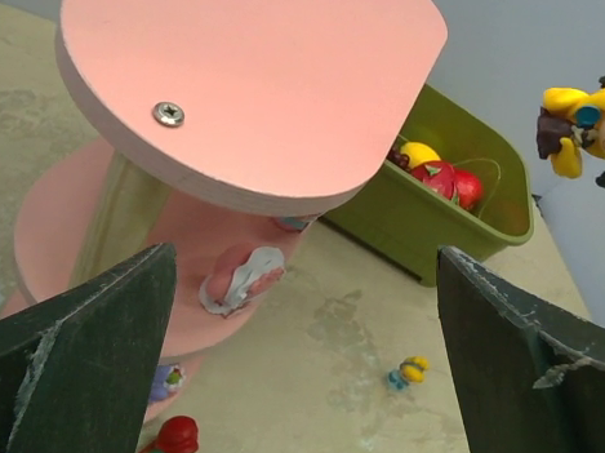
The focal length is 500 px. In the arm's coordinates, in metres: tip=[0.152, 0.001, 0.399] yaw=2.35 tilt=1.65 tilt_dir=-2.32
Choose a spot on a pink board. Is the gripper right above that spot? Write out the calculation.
Pink board: pixel (293, 44)
Where the gripper would land: (256, 316)
Error right in the image ≈ 0.001 m
Error up in the image ≈ 0.180 m
Image right, in the arm's axes = (cos(yaw), sin(yaw)) = (cos(2.35), sin(2.35)) = (-0.703, 0.711)
Image up, in the arm's axes = (-sin(yaw), cos(yaw)) = (-0.711, -0.703)
Move = error right · image right + error up · image up = 0.001 · (-0.703, 0.711) + 0.180 · (-0.711, -0.703) = (-0.129, -0.126) m
New position = tip + move = (0.152, 0.001) + (-0.129, -0.126) = (0.023, -0.125) m
Distance to move = √((-0.129)² + (-0.126)²) = 0.180 m
Lined up (within 0.02 m)? 0.180 ≥ 0.02, so no
